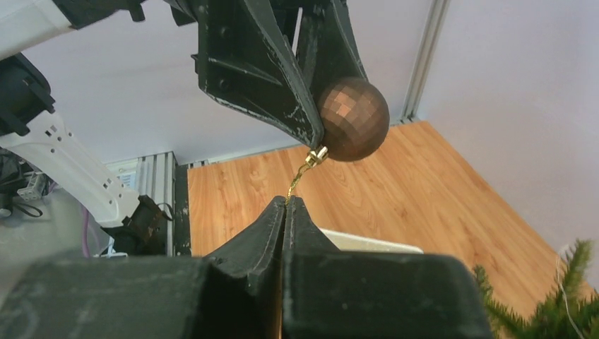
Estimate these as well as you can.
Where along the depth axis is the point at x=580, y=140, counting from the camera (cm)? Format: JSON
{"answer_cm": 52.0}

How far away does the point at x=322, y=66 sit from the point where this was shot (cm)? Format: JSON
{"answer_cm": 20.2}

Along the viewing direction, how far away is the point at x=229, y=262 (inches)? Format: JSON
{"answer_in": 2.8}

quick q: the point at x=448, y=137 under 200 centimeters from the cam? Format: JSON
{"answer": true}

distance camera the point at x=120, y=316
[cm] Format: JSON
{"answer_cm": 3.0}

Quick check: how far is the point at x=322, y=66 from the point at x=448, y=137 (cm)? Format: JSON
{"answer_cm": 75.5}

